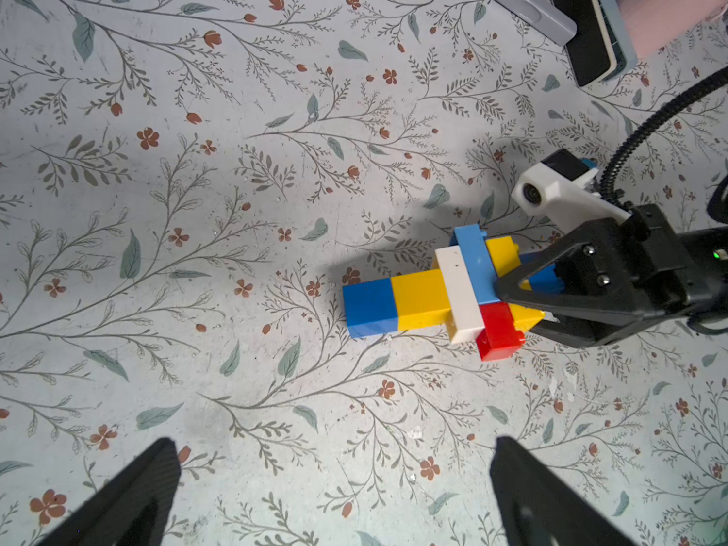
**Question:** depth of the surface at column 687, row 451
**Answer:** About 40.6 cm from the camera.

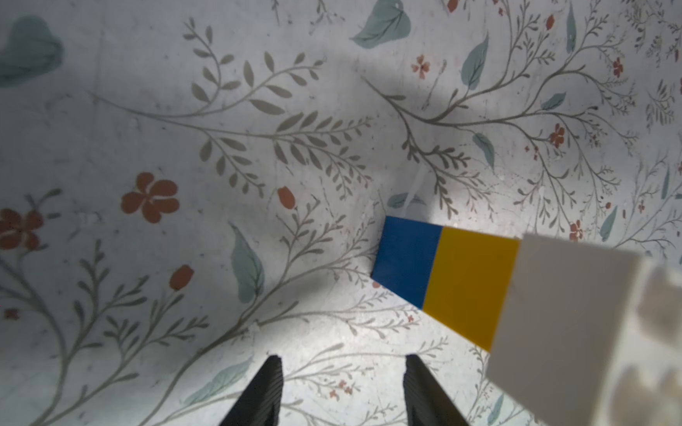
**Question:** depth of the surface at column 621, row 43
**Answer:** About 20.9 cm from the camera.

